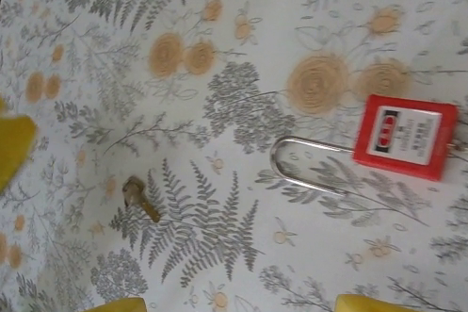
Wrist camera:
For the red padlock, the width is 4.6 cm.
